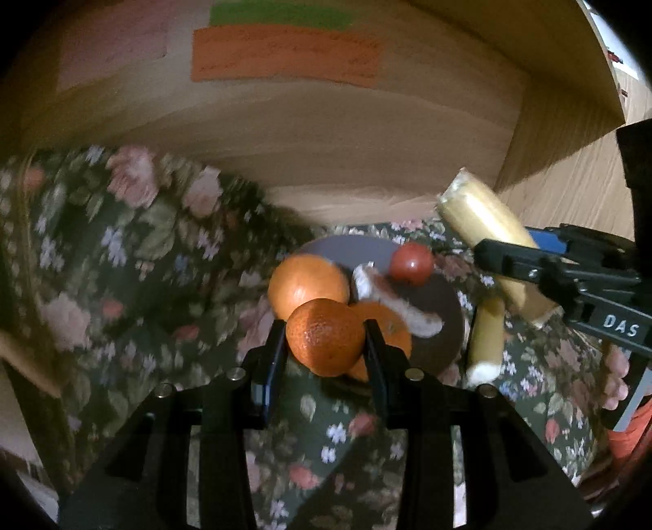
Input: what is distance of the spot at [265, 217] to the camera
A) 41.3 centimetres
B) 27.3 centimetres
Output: B
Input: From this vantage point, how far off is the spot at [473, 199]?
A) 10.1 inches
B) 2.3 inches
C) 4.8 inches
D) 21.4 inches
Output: C
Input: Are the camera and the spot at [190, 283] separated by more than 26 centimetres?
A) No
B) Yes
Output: A
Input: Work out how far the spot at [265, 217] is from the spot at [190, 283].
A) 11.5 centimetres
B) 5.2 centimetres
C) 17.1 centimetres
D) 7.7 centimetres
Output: A
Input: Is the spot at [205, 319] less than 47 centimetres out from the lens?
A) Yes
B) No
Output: A
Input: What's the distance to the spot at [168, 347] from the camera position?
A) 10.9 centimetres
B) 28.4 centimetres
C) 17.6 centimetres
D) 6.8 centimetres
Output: C
